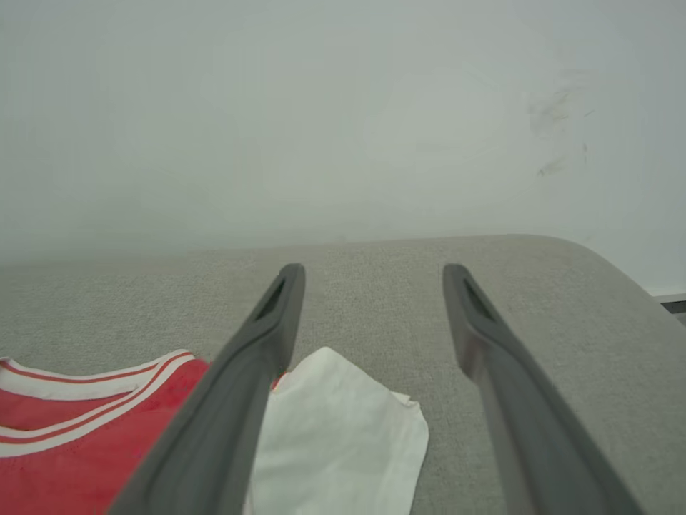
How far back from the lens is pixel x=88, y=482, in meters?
approximately 0.197 meters

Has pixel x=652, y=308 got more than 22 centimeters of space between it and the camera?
yes

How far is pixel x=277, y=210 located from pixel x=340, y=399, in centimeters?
approximately 40.8 centimeters

